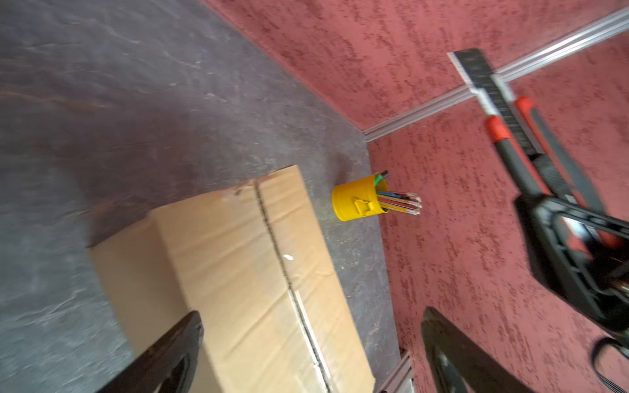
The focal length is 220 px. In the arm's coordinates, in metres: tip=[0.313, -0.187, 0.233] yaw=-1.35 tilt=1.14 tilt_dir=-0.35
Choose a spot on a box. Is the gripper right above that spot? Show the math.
Box: pixel (238, 272)
Where the gripper would land: (228, 316)
Gap right in the image ≈ 0.003 m
Gap up in the image ≈ 0.023 m
Image right, in the arm's axes = (cos(yaw), sin(yaw)) = (cos(-1.35), sin(-1.35)) = (0.219, -0.976)
Image up, in the arm's axes = (-sin(yaw), cos(yaw)) = (0.976, 0.219)
Move = gap right * image right + gap up * image up = 0.003 * (0.219, -0.976) + 0.023 * (0.976, 0.219) = (0.023, 0.002) m
New position = tip + move = (0.313, -0.187) + (0.023, 0.002) = (0.336, -0.185) m
Distance to move = sqrt(0.023^2 + 0.002^2) = 0.023 m
Lined up (within 0.02 m)? 0.023 >= 0.02, so no
